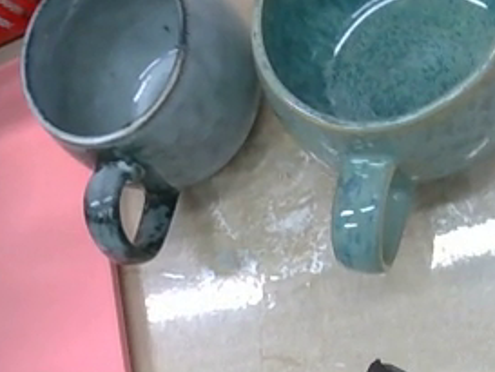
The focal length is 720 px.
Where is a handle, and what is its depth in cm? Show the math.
Location: (113, 175)
Edges: (105, 252), (146, 171)
Span in pixels = √((146 − 105)² + (252 − 171)²) = 91 px
Real span ≈ 4.0 cm
Depth = focal length × real span / span in pixels = 720 × 4.0 / 91 = 31.6 cm
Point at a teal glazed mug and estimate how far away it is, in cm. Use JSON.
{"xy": [403, 28], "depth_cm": 30.6}
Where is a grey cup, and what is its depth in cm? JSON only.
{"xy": [140, 82], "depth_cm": 36.1}
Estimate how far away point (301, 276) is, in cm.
33.3
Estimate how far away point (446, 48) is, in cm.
29.8
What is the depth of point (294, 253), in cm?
33.5
